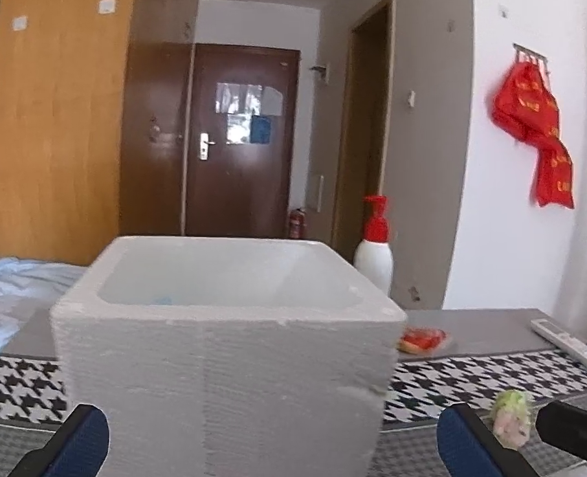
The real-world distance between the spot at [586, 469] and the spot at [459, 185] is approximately 1302 millimetres.
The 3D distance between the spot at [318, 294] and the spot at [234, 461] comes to 136 millimetres.
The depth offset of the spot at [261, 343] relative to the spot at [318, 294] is -111 millimetres.
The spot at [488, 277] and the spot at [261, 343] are 1578 millimetres apart.
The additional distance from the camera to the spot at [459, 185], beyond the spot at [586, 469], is 1181 millimetres.
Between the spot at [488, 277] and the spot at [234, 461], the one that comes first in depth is the spot at [234, 461].
